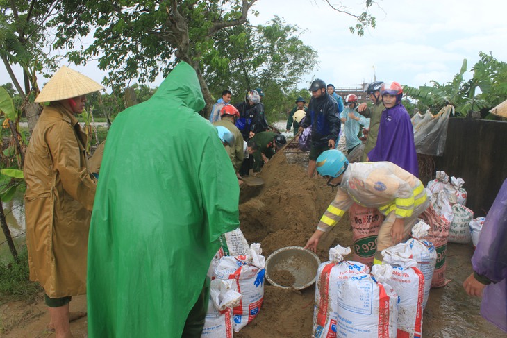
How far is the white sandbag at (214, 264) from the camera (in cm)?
260.4
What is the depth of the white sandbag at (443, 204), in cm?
398.0
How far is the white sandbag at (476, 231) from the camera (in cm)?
387.9
